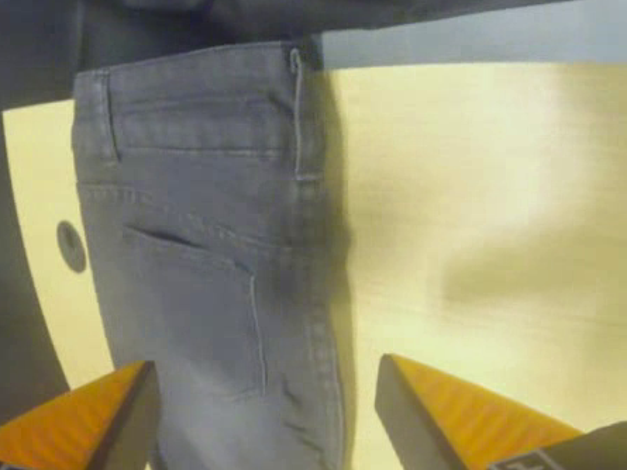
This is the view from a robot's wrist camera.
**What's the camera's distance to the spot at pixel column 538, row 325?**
157 millimetres

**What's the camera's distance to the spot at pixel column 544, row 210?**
142 millimetres

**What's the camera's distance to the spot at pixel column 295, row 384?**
208 millimetres

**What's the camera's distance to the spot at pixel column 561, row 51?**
616 millimetres

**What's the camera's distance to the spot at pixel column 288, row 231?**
174 millimetres

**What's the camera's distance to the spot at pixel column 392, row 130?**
162 millimetres

